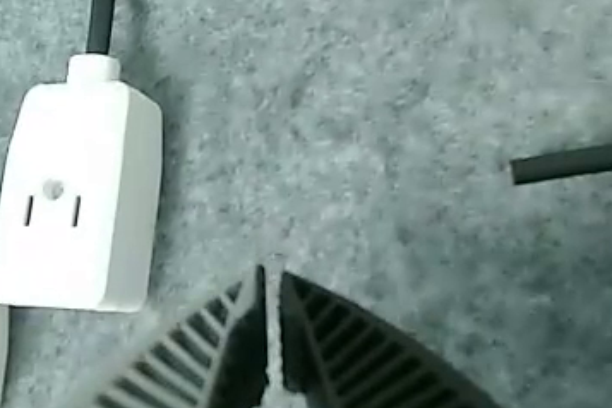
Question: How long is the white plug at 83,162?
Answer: 2.2 inches

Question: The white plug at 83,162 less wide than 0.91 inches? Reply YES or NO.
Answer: NO

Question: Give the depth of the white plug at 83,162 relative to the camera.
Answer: 6.6 inches

